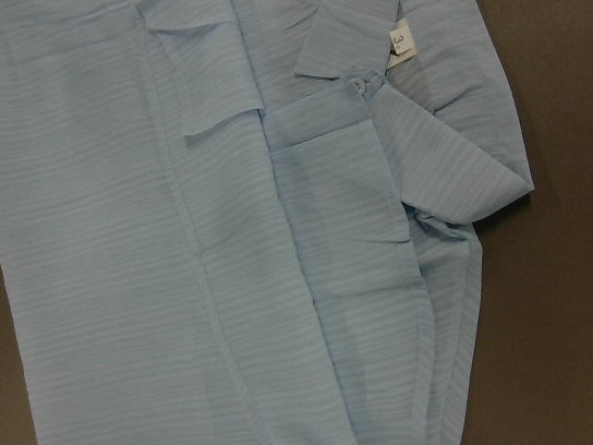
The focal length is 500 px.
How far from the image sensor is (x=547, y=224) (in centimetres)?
27.4

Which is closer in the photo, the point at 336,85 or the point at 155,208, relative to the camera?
the point at 336,85

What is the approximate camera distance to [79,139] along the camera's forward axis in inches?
15.49

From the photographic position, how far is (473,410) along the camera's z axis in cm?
28.4

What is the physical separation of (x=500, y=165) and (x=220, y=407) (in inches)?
9.18

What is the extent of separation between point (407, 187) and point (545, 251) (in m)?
0.08

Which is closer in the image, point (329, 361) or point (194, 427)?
point (329, 361)

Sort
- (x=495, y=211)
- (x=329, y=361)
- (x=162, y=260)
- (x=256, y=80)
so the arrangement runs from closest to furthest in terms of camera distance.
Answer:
(x=495, y=211) < (x=329, y=361) < (x=256, y=80) < (x=162, y=260)

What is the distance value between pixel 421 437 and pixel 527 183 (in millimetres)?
157

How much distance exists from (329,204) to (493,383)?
0.14 meters

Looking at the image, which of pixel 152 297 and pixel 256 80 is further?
pixel 152 297

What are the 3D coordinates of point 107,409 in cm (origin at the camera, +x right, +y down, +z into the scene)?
(-13.7, 13.5, 37.2)

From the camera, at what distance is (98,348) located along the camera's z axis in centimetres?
37.8

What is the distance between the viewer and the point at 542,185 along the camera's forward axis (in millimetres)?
276

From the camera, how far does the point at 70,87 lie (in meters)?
0.40

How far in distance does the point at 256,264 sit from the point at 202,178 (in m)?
0.07

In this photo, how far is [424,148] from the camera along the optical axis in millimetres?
295

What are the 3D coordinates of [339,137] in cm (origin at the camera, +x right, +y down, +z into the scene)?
(2.7, -5.3, 31.5)

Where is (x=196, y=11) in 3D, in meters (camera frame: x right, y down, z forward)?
(-0.071, -0.151, 0.357)

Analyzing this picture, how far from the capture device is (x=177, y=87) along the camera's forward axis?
36.2cm

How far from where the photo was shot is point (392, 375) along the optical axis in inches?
11.81

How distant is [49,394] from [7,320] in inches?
2.89

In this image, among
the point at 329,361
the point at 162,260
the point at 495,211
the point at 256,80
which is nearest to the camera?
the point at 495,211
